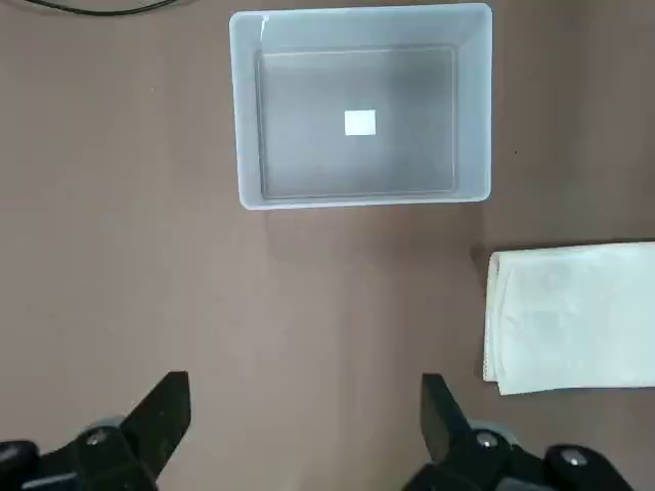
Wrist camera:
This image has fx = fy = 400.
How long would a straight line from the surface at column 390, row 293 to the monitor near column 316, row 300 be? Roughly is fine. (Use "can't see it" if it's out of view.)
can't see it
How far off is the surface at column 614, row 358 from whoever took this picture? Roughly is fine.
24 inches.
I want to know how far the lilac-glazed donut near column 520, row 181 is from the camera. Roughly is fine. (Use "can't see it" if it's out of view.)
can't see it
